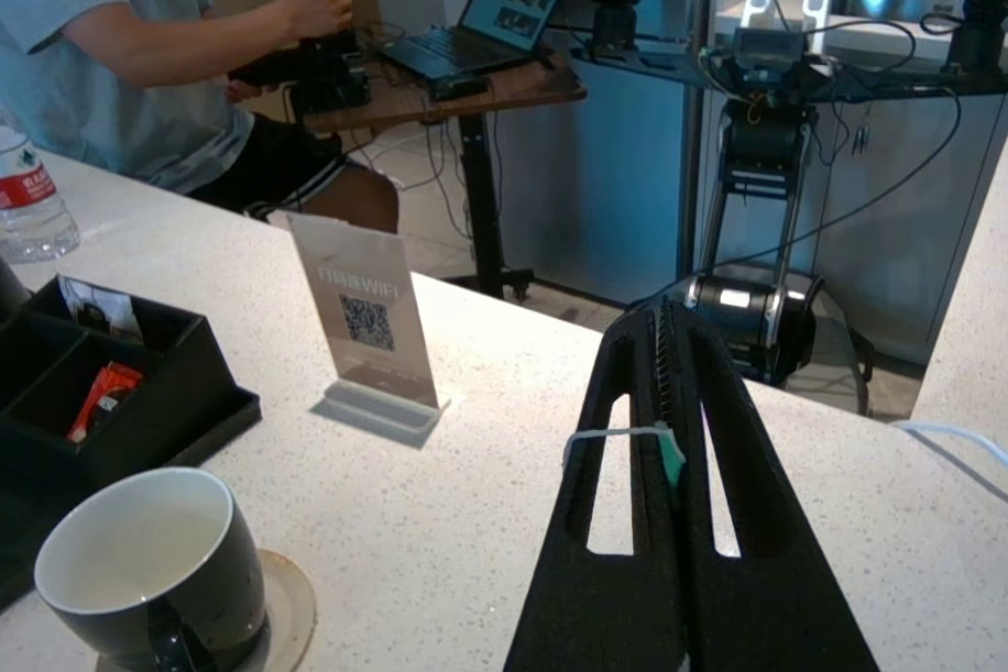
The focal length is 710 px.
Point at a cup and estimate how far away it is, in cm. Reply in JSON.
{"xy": [145, 560], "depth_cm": 37.1}
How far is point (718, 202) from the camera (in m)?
1.327
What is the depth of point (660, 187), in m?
1.713
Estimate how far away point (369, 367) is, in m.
0.556
